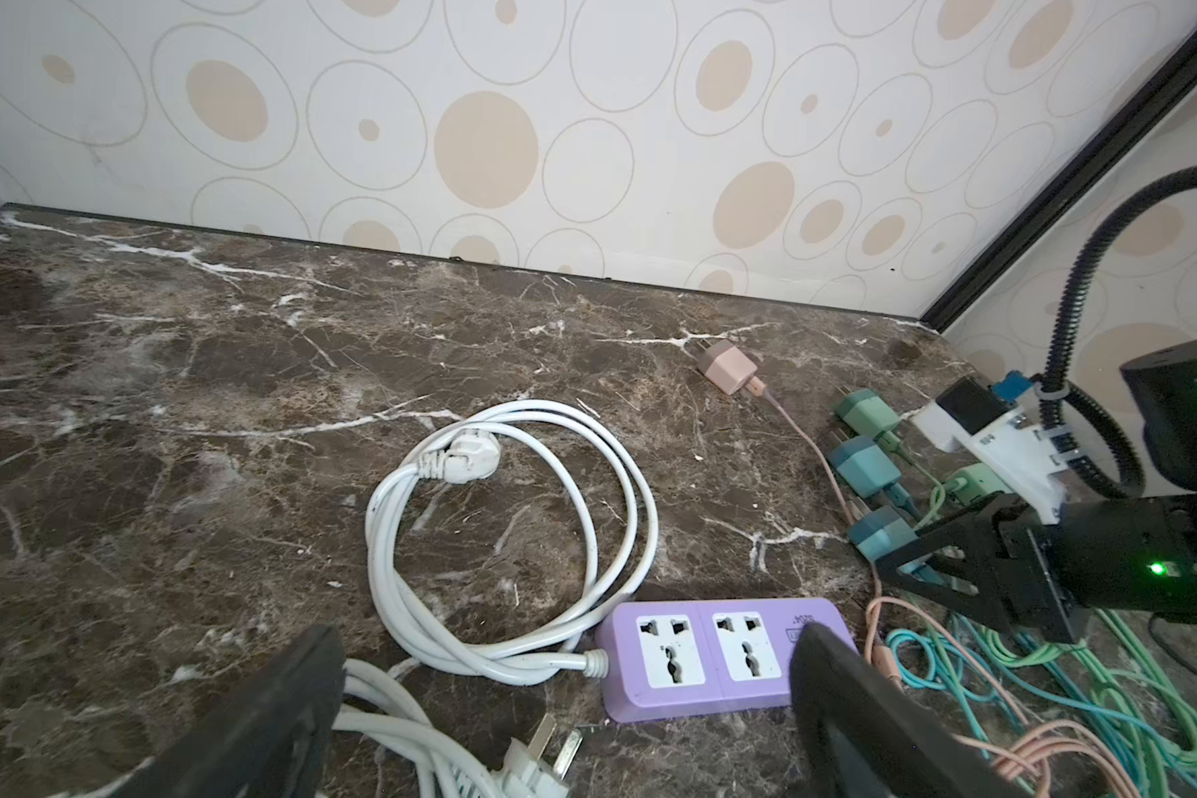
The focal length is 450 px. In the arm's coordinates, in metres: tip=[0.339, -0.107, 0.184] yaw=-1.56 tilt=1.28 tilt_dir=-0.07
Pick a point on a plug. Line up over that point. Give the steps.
Plug: at (522, 766)
Going straight down, the gripper lands at: (465, 780)
Error right in the picture: about 0.025 m
Error up in the picture: about 0.006 m
Picture right, in the arm's axes = (cos(yaw), sin(yaw)) = (cos(-1.56), sin(-1.56)) = (0.011, -1.000)
Picture up, in the arm's axes = (-sin(yaw), cos(yaw)) = (1.000, 0.011)
Move = error right * picture right + error up * picture up = 0.025 * (0.011, -1.000) + 0.006 * (1.000, 0.011) = (0.006, -0.025) m
New position = tip + move = (0.339, -0.107) + (0.006, -0.025) = (0.345, -0.132) m
Length of the move = sqrt(0.006^2 + (-0.025)^2) = 0.026 m
Lined up before moving (within 0.02 m)? 0.026 >= 0.02, so no
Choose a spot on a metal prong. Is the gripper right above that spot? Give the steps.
Metal prong: at (566, 754)
Going straight down, the gripper lands at: (465, 780)
Error right in the picture: about 0.050 m
Error up in the picture: about 0.012 m
Picture right, in the arm's axes = (cos(yaw), sin(yaw)) = (cos(-1.56), sin(-1.56)) = (0.011, -1.000)
Picture up, in the arm's axes = (-sin(yaw), cos(yaw)) = (1.000, 0.011)
Move = error right * picture right + error up * picture up = 0.050 * (0.011, -1.000) + 0.012 * (1.000, 0.011) = (0.013, -0.050) m
New position = tip + move = (0.339, -0.107) + (0.013, -0.050) = (0.352, -0.157) m
Length of the move = sqrt(0.013^2 + (-0.050)^2) = 0.052 m
Lined up (within 0.02 m)? 0.052 >= 0.02, so no
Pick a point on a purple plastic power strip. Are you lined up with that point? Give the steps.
Purple plastic power strip: at (697, 656)
Going straight down, the gripper lands at: (465, 780)
Error right in the picture: about 0.121 m
Error up in the picture: about 0.053 m
Picture right, in the arm's axes = (cos(yaw), sin(yaw)) = (cos(-1.56), sin(-1.56)) = (0.011, -1.000)
Picture up, in the arm's axes = (-sin(yaw), cos(yaw)) = (1.000, 0.011)
Move = error right * picture right + error up * picture up = 0.121 * (0.011, -1.000) + 0.053 * (1.000, 0.011) = (0.054, -0.120) m
New position = tip + move = (0.339, -0.107) + (0.054, -0.120) = (0.393, -0.227) m
Length of the move = sqrt(0.054^2 + (-0.120)^2) = 0.132 m
Lined up (within 0.02 m)? 0.132 >= 0.02, so no
